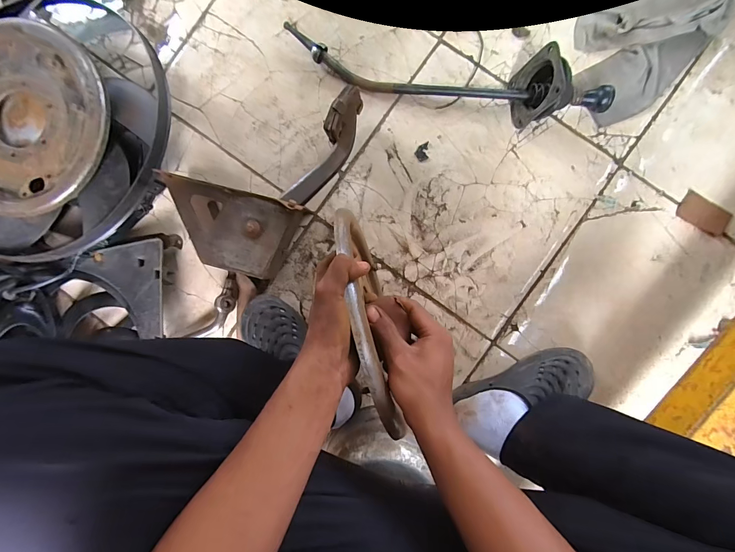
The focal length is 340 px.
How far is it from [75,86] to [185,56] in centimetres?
19.3

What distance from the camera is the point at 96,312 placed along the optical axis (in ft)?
2.06

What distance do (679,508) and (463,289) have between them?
374 mm

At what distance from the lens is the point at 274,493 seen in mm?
273

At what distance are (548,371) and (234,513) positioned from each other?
1.625ft

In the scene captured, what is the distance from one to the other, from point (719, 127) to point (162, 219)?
3.274 ft

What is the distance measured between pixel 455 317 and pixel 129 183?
1.933 ft

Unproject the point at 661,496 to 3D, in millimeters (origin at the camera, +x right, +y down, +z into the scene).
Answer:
(290, 217, 332)

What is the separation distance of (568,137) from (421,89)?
276 millimetres

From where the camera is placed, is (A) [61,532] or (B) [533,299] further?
(B) [533,299]

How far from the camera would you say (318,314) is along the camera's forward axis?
0.31m

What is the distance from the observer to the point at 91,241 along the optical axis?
21.51 inches

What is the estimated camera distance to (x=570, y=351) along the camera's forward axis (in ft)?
1.83

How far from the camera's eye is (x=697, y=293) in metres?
0.60

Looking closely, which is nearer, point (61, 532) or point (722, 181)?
point (61, 532)

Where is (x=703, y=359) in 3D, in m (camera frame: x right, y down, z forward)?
(0.492, 0.122, 0.494)

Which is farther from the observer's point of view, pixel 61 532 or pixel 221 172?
pixel 221 172

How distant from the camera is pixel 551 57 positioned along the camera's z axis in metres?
0.52

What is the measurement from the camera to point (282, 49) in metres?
0.61

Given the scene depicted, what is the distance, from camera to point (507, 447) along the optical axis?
46.7 centimetres

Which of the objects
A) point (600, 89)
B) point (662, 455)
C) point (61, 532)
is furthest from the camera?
point (600, 89)

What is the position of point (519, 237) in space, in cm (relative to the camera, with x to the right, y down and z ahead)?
(27.4, -6.9, 60.8)

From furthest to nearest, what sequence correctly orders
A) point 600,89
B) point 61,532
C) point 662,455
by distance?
point 600,89 → point 662,455 → point 61,532
